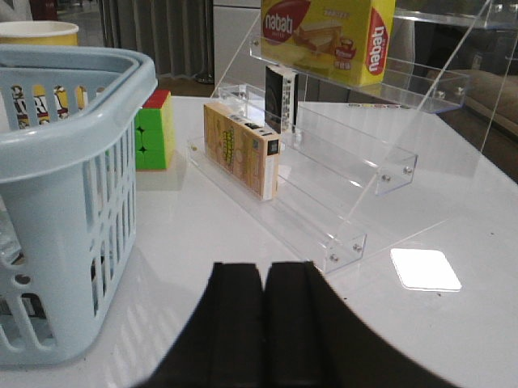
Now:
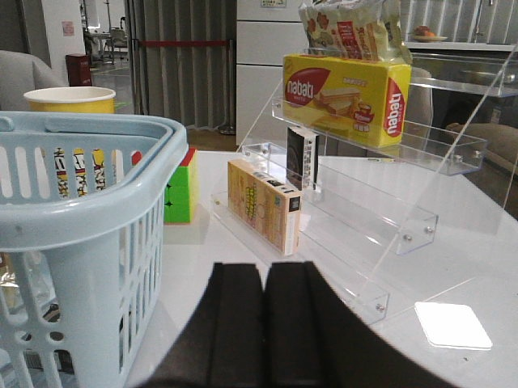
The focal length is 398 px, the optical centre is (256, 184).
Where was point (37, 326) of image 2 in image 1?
[1, 270]
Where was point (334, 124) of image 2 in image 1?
[315, 62]
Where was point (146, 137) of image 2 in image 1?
[110, 72]
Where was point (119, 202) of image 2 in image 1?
[78, 134]
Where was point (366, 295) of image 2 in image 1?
[343, 236]
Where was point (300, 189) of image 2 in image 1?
[279, 132]
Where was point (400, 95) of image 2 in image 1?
[383, 29]
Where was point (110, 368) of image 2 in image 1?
[84, 311]
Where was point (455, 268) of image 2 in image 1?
[431, 209]
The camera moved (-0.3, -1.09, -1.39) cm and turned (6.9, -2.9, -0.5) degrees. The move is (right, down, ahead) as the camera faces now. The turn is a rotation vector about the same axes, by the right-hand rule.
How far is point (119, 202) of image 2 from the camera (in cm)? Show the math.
In image 1: (78, 134)
Lens distortion: small
Corrected for the turn = (78, 134) rotated by (-6.9, 2.9, 0.5) degrees = (103, 181)
Parallax in y = 181 - 202 = -21 px
Pixels from centre = 181 - 184 = -3 px
Depth = (focal length * move down - pixels from centre * move ahead) / parallax = (398 * (-1.09) - (-3) * (-1.39)) / (-21) = (-433.82 - 4.17) / (-21) = -437.99 / (-21) = 20.9 cm
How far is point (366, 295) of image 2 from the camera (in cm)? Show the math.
In image 1: (343, 236)
Lens distortion: small
Corrected for the turn = (343, 236) rotated by (-6.9, 2.9, 0.5) degrees = (366, 288)
Parallax in y = 288 - 295 = -7 px, too small to triangulate
Depth by eye ~ 43.7 cm
